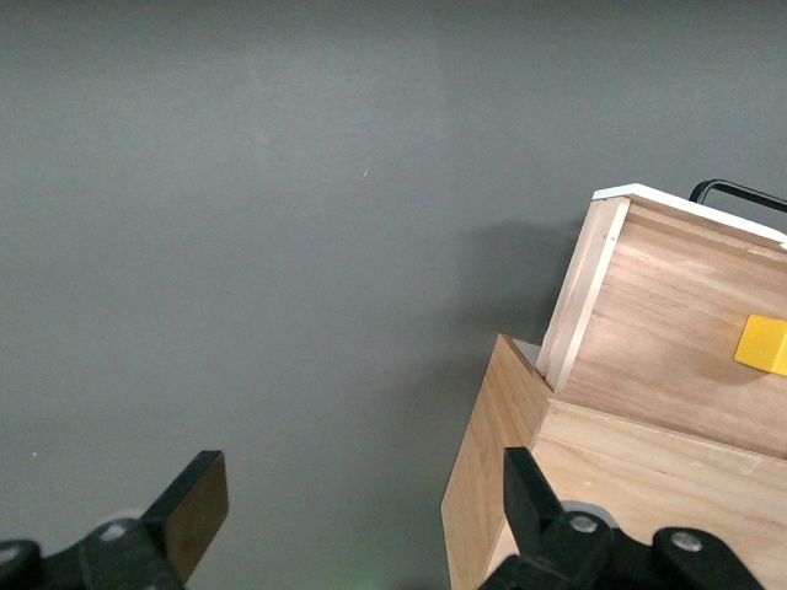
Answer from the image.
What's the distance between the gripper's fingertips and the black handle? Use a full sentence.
The separation between the fingertips and the black handle measures 43.8 cm.
